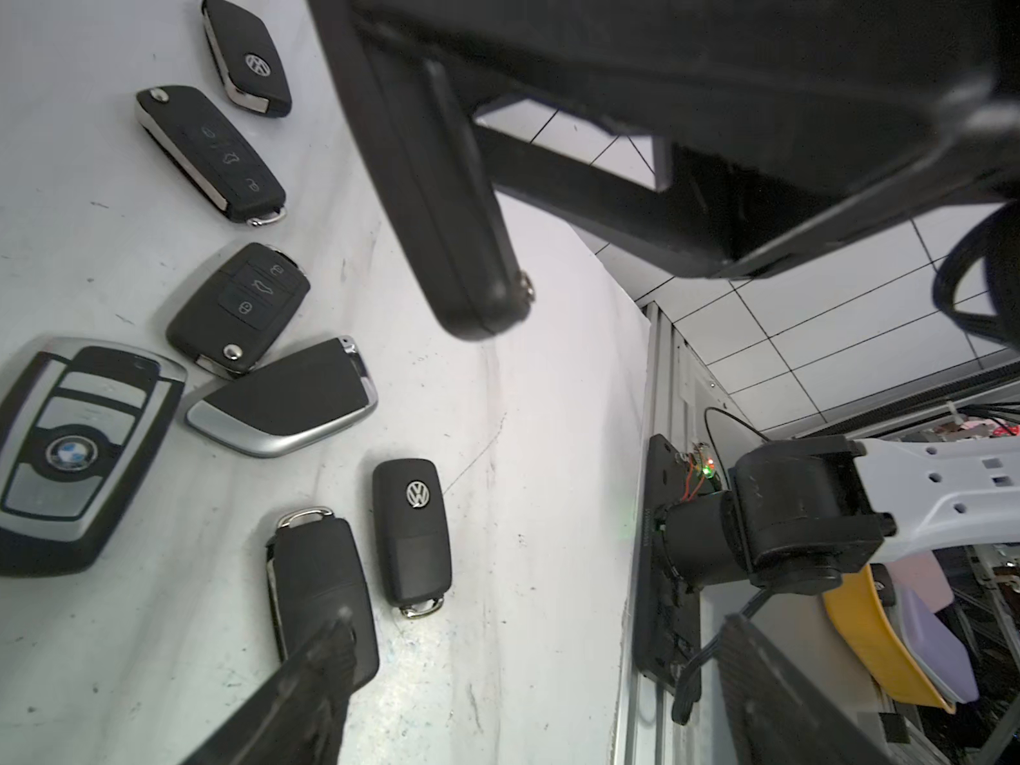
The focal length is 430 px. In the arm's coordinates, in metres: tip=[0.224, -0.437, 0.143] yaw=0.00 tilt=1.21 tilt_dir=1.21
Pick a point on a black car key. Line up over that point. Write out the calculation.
Black car key: pixel (182, 119)
Going straight down, the gripper lands at: (313, 666)
Gap right in the image ≈ -0.121 m
Gap up in the image ≈ 0.197 m
Image right, in the arm's axes = (cos(yaw), sin(yaw)) = (cos(0.00), sin(0.00)) = (1.000, 0.000)
Image up, in the arm's axes = (-sin(yaw), cos(yaw)) = (0.000, 1.000)
Move = gap right × image right + gap up × image up = -0.121 × (1.000, 0.000) + 0.197 × (0.000, 1.000) = (-0.121, 0.197) m
New position = tip + move = (0.224, -0.437) + (-0.121, 0.197) = (0.103, -0.240) m
Length of the move = √((-0.121)² + 0.197²) = 0.231 m
Already lined up (within 0.02 m)? 0.231 ≥ 0.02, so no
